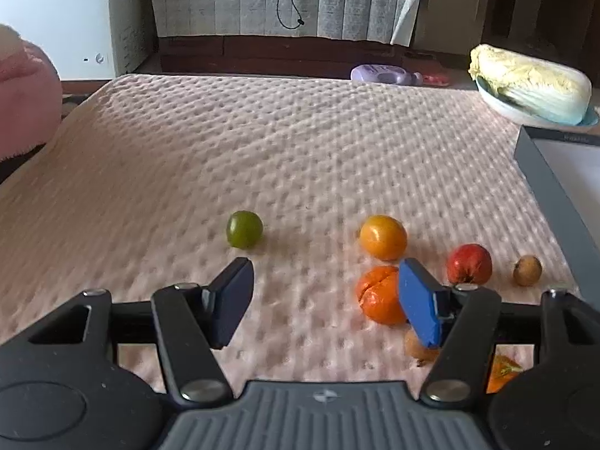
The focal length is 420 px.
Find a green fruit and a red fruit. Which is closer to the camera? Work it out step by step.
Green fruit: at (245, 226), depth ≈ 30.5 cm
Red fruit: at (468, 264), depth ≈ 27.7 cm
Comparison: 27.7 < 30.5
Answer: red fruit
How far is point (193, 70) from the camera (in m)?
1.896
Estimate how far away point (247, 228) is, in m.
0.305
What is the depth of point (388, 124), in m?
0.515
